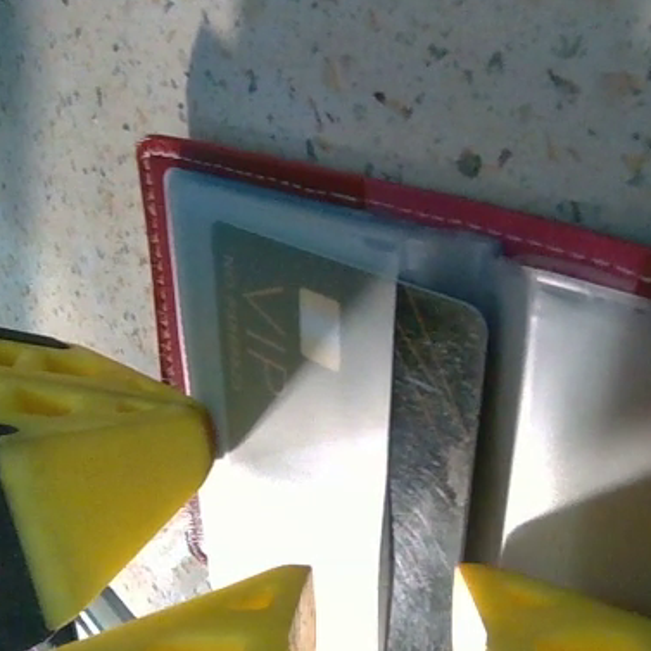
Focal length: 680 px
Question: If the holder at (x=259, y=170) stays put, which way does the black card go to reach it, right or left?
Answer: left

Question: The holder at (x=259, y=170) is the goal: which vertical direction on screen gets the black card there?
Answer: up

